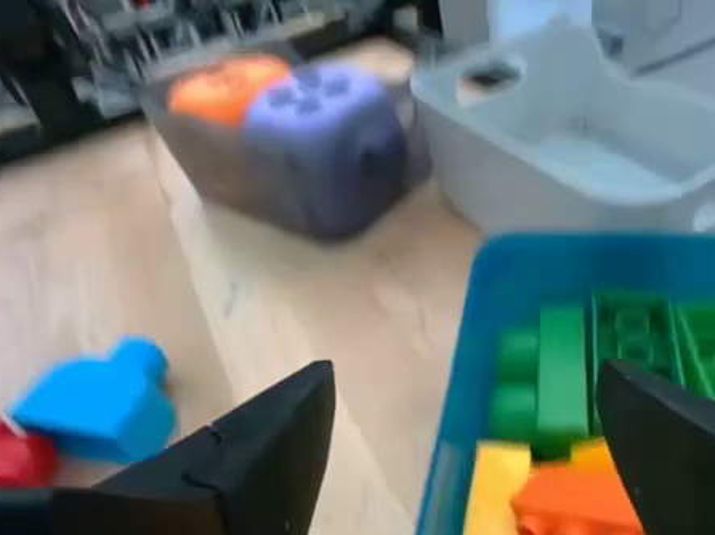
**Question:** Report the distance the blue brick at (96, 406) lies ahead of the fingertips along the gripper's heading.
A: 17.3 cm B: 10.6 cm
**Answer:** B

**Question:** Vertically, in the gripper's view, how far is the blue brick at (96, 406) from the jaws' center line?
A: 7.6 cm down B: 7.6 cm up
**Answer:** A

